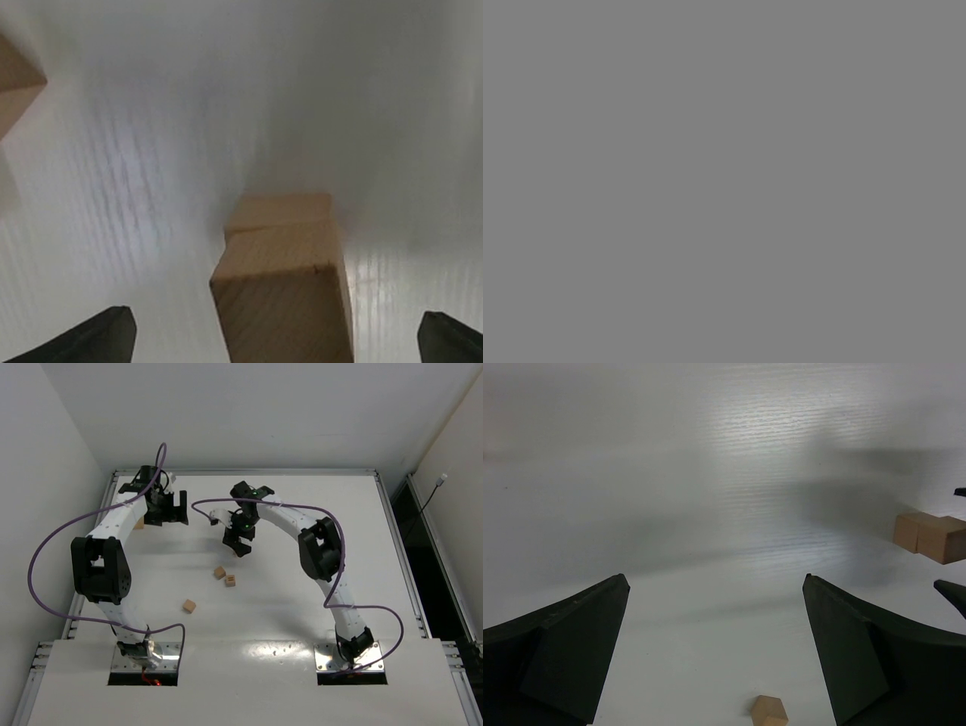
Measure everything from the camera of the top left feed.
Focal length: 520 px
In 3D, how far are the fingertips from the wood block tower located at (x=282, y=300), in metres?
0.034

